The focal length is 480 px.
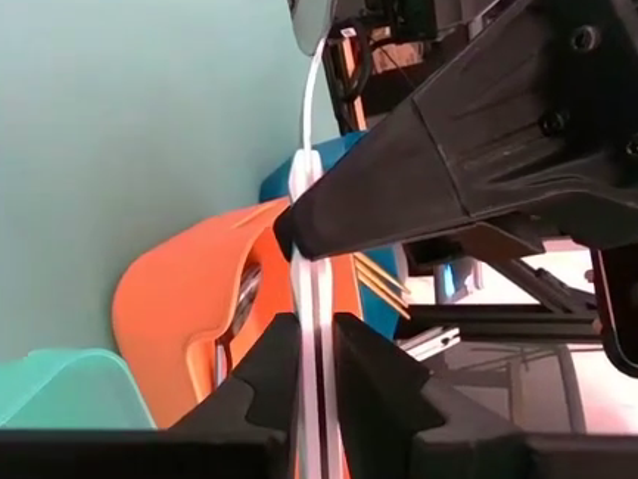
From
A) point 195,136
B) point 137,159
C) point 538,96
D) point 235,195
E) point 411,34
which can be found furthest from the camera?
point 411,34

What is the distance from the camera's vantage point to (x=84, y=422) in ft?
0.484

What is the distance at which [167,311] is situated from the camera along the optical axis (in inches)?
7.83

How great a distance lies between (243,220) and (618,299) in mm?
149

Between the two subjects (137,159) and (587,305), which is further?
(587,305)

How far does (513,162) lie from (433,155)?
0.018 meters

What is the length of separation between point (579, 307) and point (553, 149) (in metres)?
0.465

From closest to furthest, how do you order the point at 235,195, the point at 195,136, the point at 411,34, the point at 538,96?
the point at 538,96 → the point at 195,136 → the point at 235,195 → the point at 411,34

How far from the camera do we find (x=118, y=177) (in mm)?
247

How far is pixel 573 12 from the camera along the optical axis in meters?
0.107

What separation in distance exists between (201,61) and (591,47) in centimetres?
26.9

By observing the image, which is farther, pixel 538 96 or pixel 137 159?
pixel 137 159

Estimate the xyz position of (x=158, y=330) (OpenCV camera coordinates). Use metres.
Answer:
(-0.069, 0.039, 0.197)

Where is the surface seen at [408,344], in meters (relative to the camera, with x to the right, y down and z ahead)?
(0.101, 0.121, 0.559)

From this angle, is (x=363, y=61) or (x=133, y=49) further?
(x=363, y=61)

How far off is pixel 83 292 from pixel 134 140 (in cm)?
9.2

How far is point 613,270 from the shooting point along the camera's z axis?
0.157 m

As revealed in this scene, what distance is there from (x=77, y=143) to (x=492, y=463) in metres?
0.233

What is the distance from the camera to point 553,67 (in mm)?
111

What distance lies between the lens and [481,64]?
0.113 meters

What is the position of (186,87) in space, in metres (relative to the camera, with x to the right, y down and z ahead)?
(-0.087, -0.099, 0.306)

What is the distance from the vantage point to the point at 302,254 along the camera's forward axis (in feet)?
0.381

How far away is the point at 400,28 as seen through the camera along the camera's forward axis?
1.481ft
